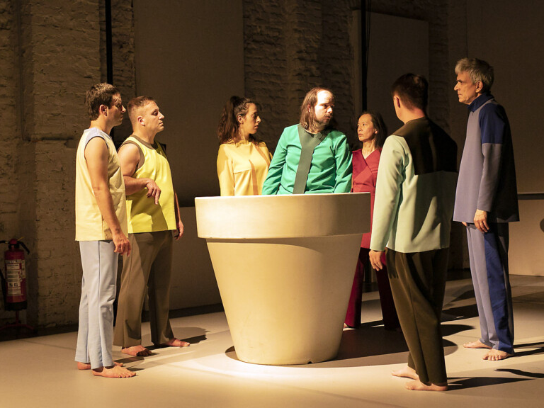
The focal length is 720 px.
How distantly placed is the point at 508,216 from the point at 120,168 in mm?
2279

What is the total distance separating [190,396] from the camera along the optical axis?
3.48 metres

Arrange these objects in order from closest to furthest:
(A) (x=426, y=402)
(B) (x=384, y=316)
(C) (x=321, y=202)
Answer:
(A) (x=426, y=402), (C) (x=321, y=202), (B) (x=384, y=316)

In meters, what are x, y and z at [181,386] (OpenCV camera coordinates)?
(-0.47, 0.94, 3.68)

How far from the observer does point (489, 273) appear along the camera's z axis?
427cm

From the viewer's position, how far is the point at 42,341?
514 cm

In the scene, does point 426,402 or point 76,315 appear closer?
point 426,402

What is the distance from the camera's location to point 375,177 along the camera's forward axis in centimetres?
535

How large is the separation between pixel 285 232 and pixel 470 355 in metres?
1.39

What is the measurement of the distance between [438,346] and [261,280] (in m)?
1.04

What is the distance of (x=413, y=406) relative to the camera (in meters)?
3.19

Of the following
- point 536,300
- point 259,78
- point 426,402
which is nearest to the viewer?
point 426,402

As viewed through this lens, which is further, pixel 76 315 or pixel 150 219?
pixel 76 315

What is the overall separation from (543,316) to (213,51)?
397 centimetres

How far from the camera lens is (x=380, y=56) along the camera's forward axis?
29.4 ft

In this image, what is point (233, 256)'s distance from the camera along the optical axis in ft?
13.2

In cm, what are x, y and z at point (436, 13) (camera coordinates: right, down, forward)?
(222, -258, 971)

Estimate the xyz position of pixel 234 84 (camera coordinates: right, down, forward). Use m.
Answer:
(-0.39, -1.24, 7.40)

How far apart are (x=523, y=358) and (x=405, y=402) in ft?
4.18

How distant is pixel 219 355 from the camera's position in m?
4.42

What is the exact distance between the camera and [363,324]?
5549mm

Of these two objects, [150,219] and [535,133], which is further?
[535,133]

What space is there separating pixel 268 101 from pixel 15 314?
3556 mm
